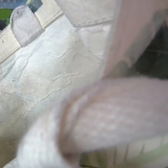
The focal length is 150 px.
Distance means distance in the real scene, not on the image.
How far is the point at (29, 23) located from the point at (48, 92)? Round it. Reply in plain English.
Answer:
In the real scene, the point at (29, 23) and the point at (48, 92) are separated by 0.09m, point to point.
Which is more close to camera, the point at (18, 106) or the point at (86, 18)? Reply in plain English.
Answer:
Between the point at (18, 106) and the point at (86, 18), the lens is nearest to the point at (86, 18).
Depth comparison between the point at (44, 97) and the point at (29, 23): which is farther? Reply in plain English.
Answer:
When the point at (44, 97) and the point at (29, 23) are compared by camera distance, the farther is the point at (44, 97).
Distance, the point at (44, 97) to the point at (93, 15)? Round it. Reply in plain English.
Answer:
The distance from the point at (44, 97) to the point at (93, 15) is 0.14m.
How distant is the point at (86, 18) from the point at (2, 135)? Round it. Reply in plain English.
Answer:
The Euclidean distance from the point at (2, 135) to the point at (86, 18) measures 0.19m.
Depth estimate for the point at (93, 15), please. Round it. Reply in plain English.
Answer:
The point at (93, 15) is at a depth of 0.10m.
what depth is the point at (48, 92) at
Round it. Reply in plain English.
Answer:
The point at (48, 92) is at a depth of 0.21m.
How far is the point at (2, 135) from me, looking through this camera? Round it. Reply in plain English.
Answer:
The camera sees the point at (2, 135) at a depth of 0.20m.
